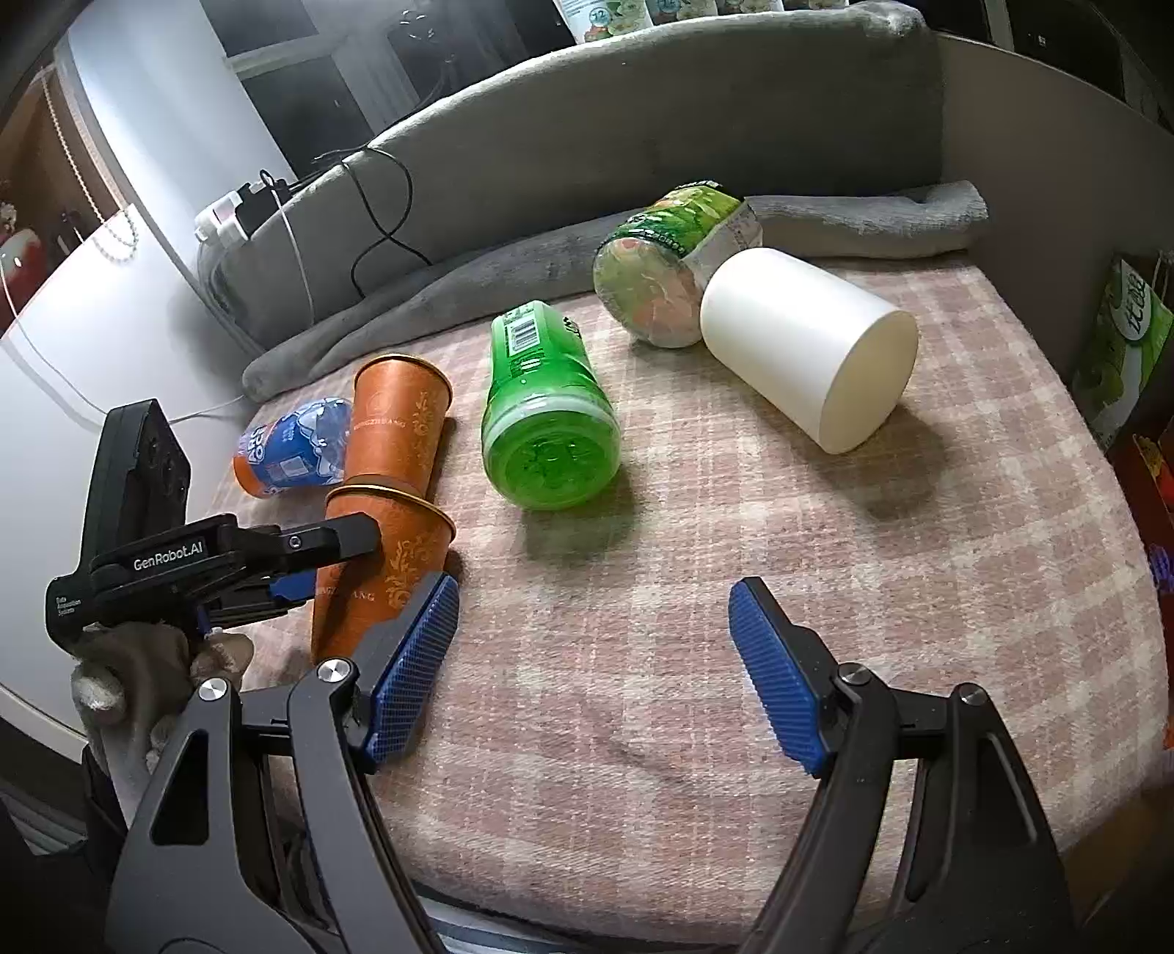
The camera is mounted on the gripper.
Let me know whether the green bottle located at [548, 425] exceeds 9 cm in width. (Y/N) N
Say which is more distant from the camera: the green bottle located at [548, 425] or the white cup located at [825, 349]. The green bottle
